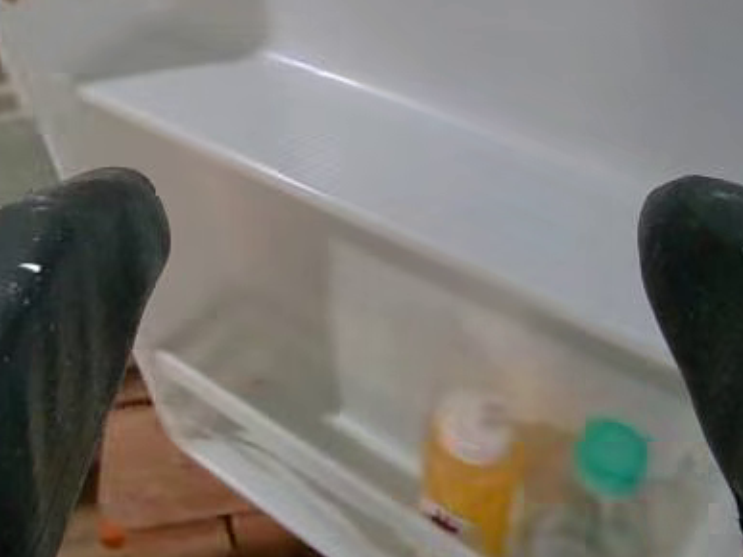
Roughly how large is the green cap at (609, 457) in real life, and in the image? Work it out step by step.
Real size ≈ 3.2 cm
Edge pixels: (578, 444), (643, 473)
Apparent size = sqrt((643 - 578)^2 + (473 - 444)^2) = 71 px
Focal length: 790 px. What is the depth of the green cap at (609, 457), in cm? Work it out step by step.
Distance from the camera = focal length * real size / apparent size = 790 * 3.2 / 71 = 35.6 cm
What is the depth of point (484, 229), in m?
0.31
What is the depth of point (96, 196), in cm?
8.7
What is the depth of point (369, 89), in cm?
38.1
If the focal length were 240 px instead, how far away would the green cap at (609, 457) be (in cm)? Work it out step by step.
Distance from the camera = focal length * real size / apparent size = 240 * 3.2 / 71 = 10.8 cm
